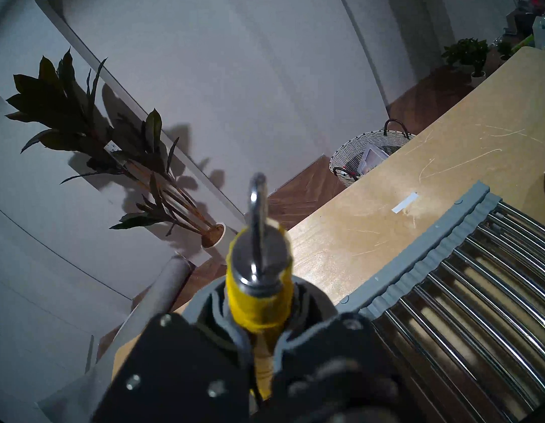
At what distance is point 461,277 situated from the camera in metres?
0.189

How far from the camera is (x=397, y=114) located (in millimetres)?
1696

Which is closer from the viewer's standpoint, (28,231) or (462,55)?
(462,55)

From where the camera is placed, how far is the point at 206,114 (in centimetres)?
150.3

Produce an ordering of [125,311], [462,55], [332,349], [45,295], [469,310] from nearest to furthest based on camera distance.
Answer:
[332,349] < [469,310] < [462,55] < [45,295] < [125,311]

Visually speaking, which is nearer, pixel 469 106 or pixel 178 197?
pixel 469 106

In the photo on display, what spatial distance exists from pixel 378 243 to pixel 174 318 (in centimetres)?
32.3

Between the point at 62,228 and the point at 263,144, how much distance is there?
62.49 inches

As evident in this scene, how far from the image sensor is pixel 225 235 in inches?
61.76

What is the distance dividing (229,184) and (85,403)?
182.9 cm

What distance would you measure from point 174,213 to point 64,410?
1664 mm

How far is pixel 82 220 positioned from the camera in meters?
1.579

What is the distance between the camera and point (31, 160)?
4.143 ft

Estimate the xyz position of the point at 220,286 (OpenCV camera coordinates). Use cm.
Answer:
(-2.1, 3.1, 10.0)

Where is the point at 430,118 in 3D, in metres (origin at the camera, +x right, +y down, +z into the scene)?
(1.037, -0.596, 1.484)

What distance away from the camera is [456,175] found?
0.336 metres

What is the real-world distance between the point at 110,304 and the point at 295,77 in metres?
2.230

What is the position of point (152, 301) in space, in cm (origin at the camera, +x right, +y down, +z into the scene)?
(-82.2, 62.6, 161.7)

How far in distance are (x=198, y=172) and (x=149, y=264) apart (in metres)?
0.943

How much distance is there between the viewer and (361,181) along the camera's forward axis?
0.435m

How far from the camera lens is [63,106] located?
0.875m

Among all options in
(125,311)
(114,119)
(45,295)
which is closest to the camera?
(114,119)

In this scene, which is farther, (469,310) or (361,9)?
(361,9)
